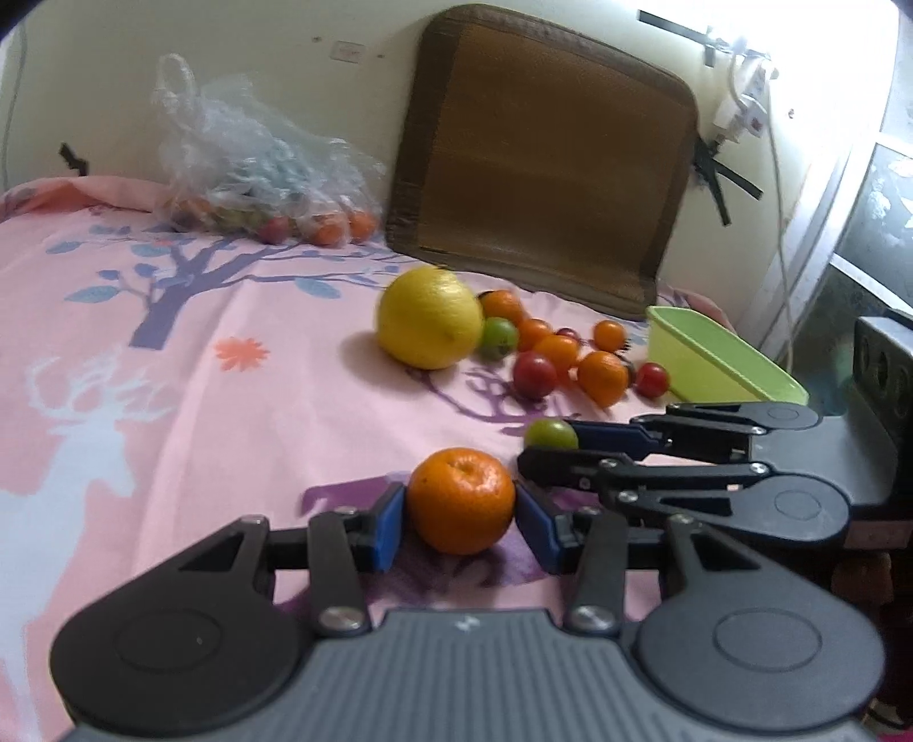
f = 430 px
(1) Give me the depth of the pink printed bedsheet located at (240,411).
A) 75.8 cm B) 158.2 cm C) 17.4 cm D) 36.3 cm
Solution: C
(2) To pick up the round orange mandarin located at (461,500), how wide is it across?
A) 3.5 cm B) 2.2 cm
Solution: A
